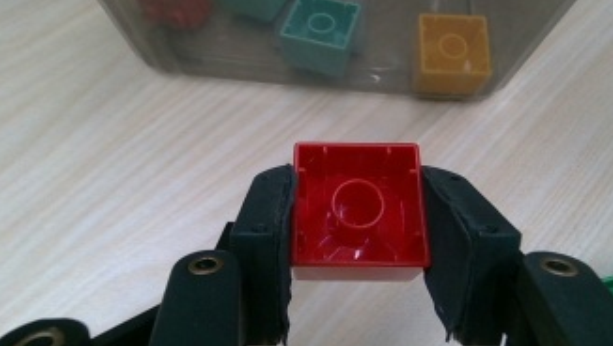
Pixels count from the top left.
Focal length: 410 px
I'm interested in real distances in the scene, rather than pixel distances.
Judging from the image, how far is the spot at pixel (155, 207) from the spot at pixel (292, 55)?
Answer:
93 millimetres
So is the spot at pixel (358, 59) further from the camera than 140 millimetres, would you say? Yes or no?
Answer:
yes
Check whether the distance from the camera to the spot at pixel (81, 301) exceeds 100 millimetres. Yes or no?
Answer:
yes
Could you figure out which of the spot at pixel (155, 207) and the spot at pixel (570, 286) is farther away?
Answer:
the spot at pixel (155, 207)
